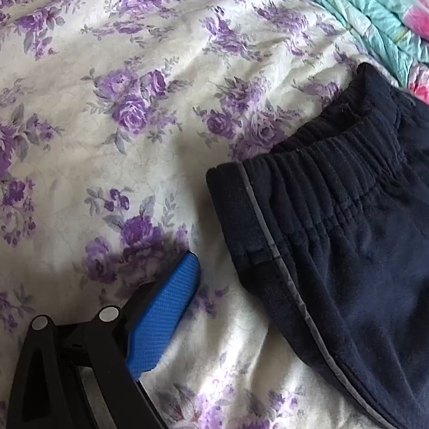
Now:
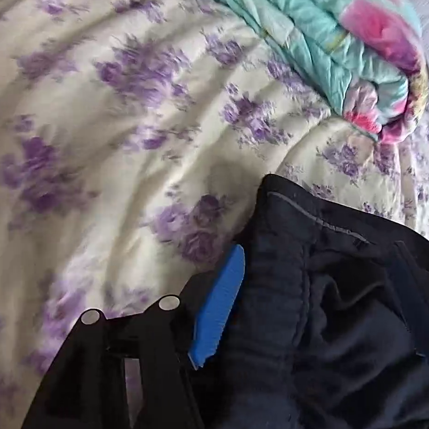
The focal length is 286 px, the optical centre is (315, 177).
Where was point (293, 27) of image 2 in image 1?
[370, 23]
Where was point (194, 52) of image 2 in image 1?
[311, 20]
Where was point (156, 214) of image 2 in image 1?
[299, 82]
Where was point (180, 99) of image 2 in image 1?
[307, 40]
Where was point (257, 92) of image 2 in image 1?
[351, 55]
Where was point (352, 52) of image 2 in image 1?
[412, 43]
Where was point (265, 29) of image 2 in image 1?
[351, 24]
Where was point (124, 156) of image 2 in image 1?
[281, 48]
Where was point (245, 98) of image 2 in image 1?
[344, 54]
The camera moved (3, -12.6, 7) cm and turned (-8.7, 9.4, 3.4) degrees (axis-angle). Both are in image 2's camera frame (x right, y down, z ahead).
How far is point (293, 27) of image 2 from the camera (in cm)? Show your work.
Match in image 1: (370, 23)
Lens distortion: too large to triangulate
Depth by eye ≈ 27.2 cm
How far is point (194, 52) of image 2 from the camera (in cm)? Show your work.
Match in image 1: (311, 20)
Lens distortion: too large to triangulate
Depth by eye ≈ 19.4 cm
